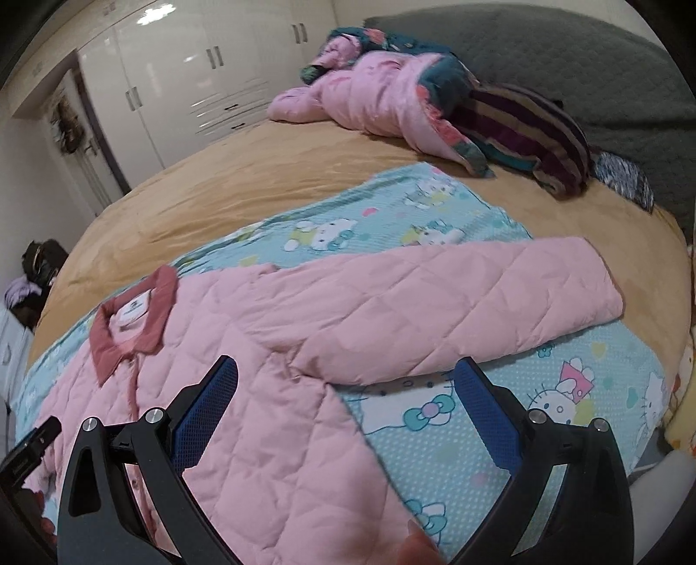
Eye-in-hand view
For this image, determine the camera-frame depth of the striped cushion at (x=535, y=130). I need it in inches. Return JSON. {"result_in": 15.8}
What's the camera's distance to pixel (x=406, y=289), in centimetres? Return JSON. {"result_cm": 27.1}
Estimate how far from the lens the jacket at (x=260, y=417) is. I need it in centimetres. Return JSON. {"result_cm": 21.6}
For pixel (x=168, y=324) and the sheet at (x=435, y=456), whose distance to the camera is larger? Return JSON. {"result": "pixel (x=168, y=324)"}
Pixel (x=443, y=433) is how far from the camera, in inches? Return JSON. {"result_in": 8.0}
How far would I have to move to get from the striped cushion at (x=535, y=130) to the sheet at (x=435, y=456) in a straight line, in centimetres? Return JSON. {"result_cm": 63.2}
